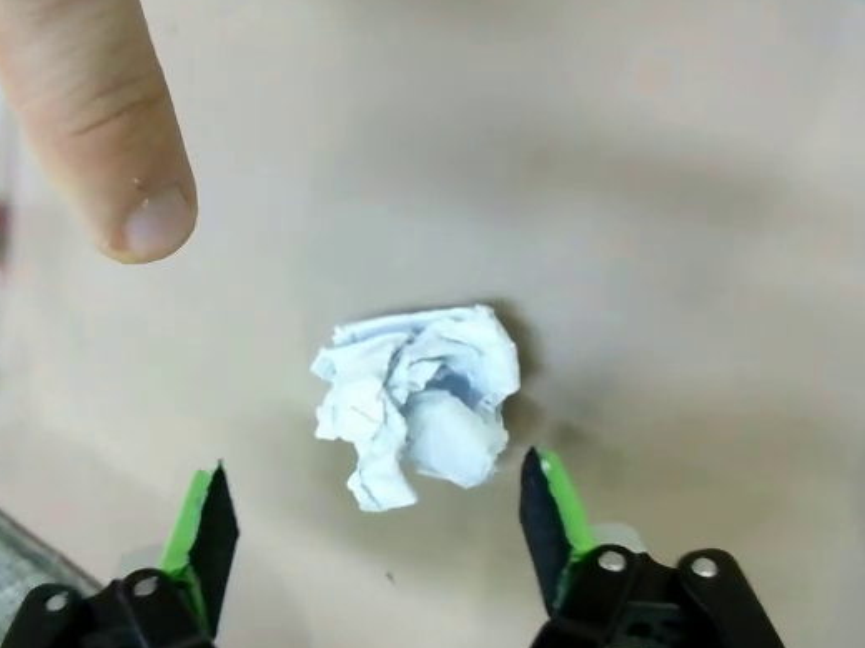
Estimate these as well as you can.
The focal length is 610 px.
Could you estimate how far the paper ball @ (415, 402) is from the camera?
About 5.9in.
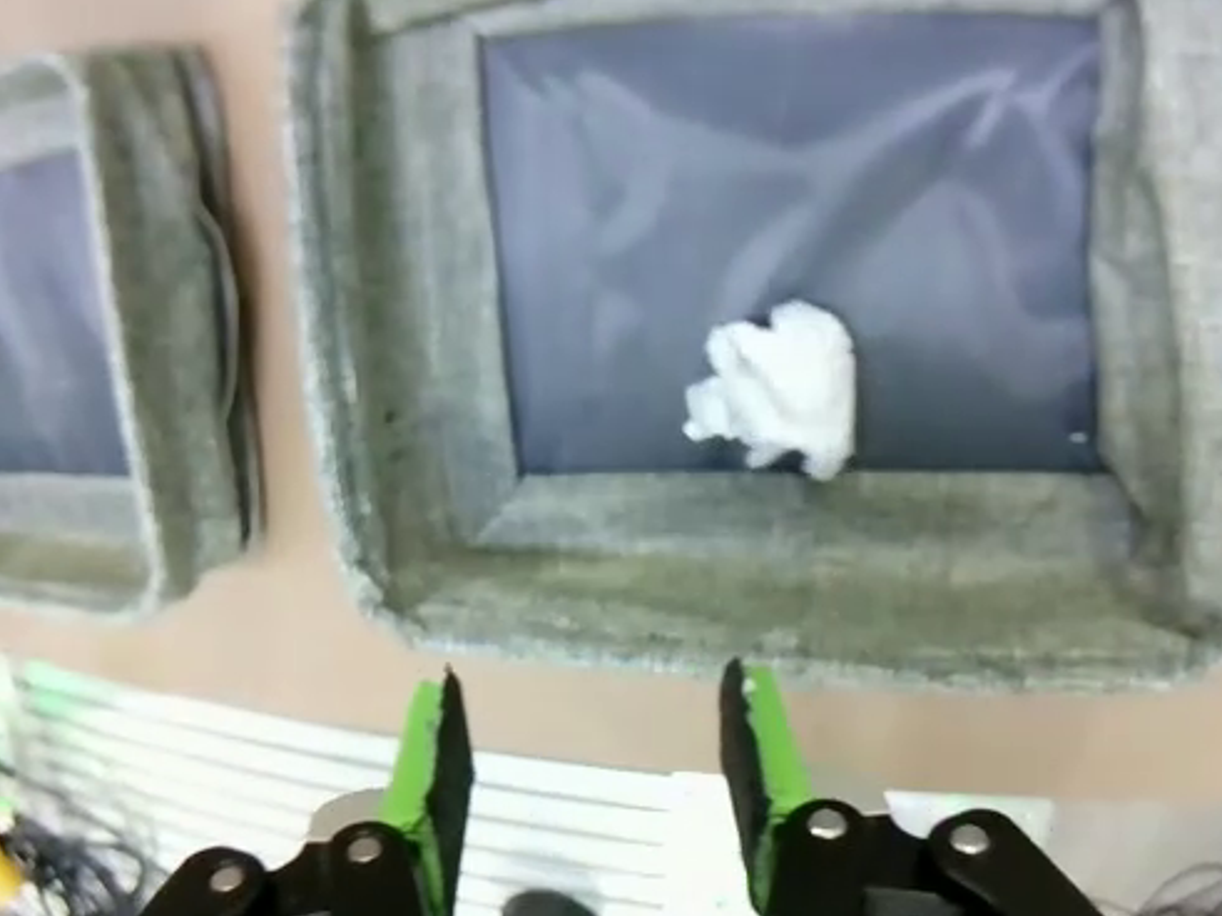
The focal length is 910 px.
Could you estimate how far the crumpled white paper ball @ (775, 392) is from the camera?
About 11.0in.
